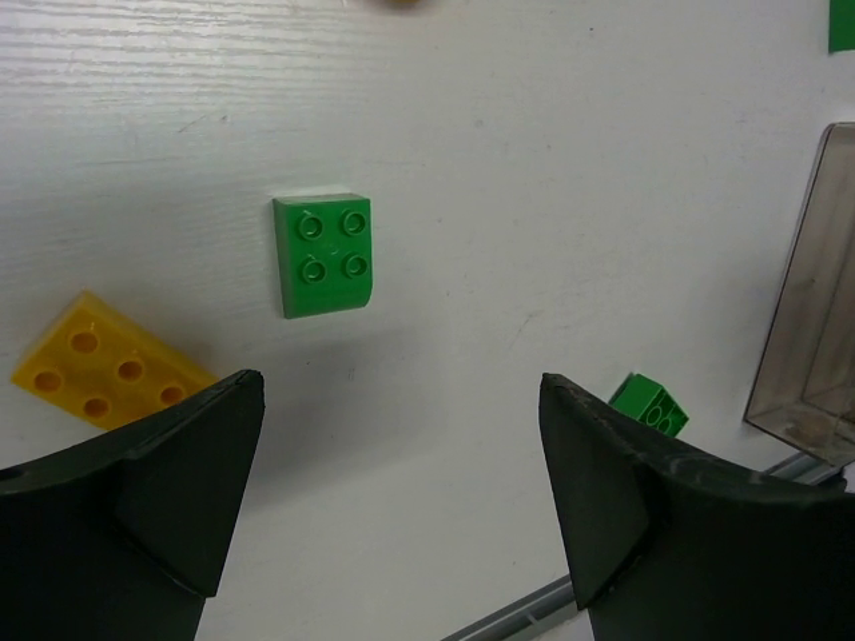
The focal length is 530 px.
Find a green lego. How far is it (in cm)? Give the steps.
Pixel: (322, 230)
Opposite edges: (320, 197), (327, 311)
Size in pixels = sqrt((327 - 320)^2 + (311 - 197)^2) = 114 px
Physical size: about 4.3 cm
Distance from the camera = focal length * physical size / size in pixels = 530 * 4.3 / 114 = 20.0 cm
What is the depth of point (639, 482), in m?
0.081
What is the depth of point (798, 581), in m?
0.052
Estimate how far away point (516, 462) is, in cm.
30.6
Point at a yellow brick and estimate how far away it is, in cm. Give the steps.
Pixel: (96, 366)
Opposite edges: (85, 419), (145, 331)
Size in pixels = sqrt((145 - 85)^2 + (419 - 331)^2) = 107 px
Physical size: about 3.4 cm
Distance from the camera = focal length * physical size / size in pixels = 530 * 3.4 / 107 = 16.8 cm
